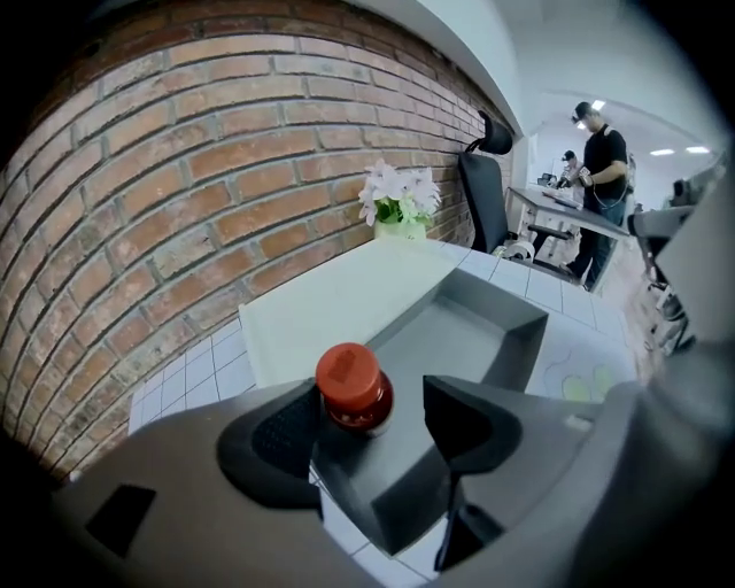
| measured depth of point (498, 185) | 73.8 centimeters |
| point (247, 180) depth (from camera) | 22.8 centimeters |
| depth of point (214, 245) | 23.0 centimeters |
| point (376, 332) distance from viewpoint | 14.1 centimeters |
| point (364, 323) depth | 14.8 centimeters |
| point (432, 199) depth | 29.0 centimeters |
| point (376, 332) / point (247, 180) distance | 32.1 centimeters |
